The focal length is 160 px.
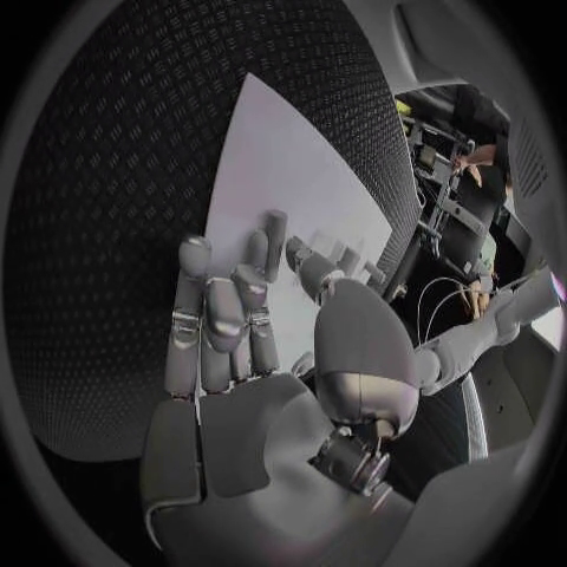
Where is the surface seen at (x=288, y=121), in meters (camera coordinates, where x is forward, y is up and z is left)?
(0.088, 0.090, -0.007)

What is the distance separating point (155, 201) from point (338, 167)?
0.154 m

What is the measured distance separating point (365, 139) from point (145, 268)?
23.3cm

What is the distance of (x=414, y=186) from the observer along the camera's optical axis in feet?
0.984

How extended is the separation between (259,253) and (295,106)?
0.095m

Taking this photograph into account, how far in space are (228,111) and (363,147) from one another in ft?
0.492

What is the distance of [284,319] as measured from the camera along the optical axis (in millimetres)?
206

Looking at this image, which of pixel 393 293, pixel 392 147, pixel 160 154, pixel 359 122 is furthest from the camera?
pixel 393 293

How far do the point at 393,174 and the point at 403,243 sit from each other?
0.356m

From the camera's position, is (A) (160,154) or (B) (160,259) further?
(B) (160,259)

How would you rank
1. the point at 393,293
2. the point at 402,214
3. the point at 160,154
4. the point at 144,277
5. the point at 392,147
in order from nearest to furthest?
the point at 160,154 < the point at 144,277 < the point at 392,147 < the point at 402,214 < the point at 393,293

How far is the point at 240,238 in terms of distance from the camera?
0.114m

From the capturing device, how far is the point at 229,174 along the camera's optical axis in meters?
0.087

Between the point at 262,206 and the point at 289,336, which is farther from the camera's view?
the point at 289,336

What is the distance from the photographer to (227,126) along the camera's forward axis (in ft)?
0.250

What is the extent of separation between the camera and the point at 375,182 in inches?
7.35

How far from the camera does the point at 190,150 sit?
0.237 ft

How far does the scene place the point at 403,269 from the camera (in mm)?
1005

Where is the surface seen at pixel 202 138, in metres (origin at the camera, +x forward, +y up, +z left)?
(0.072, 0.068, 0.045)

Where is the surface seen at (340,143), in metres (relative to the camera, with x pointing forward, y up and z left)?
(0.123, 0.108, -0.059)

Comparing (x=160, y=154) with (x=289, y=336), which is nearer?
(x=160, y=154)

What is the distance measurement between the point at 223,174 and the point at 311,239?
0.101 m

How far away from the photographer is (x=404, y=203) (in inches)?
11.94
